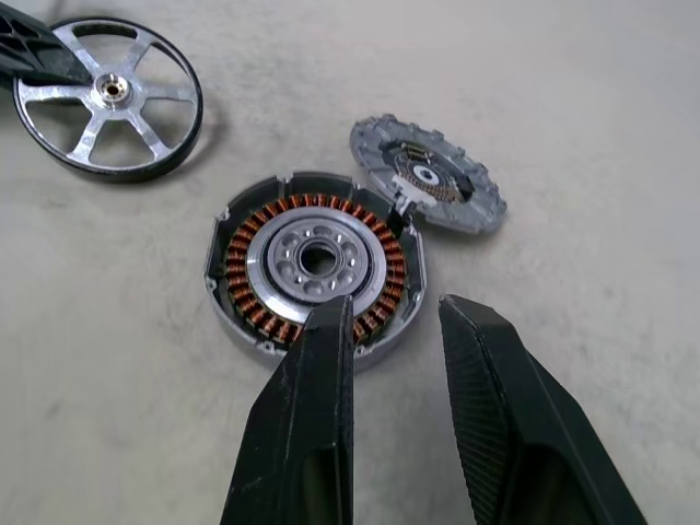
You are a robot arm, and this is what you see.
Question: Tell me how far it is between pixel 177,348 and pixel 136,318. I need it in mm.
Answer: 23 millimeters

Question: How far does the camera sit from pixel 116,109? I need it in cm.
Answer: Close to 21.7 centimeters.

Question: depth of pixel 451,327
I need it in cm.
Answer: About 9.6 centimeters from the camera.

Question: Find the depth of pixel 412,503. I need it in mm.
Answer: I'd say 155 millimeters.

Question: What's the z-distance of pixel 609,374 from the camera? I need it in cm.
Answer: Maybe 19.7 centimeters.

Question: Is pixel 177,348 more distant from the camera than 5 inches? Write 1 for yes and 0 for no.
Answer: 1

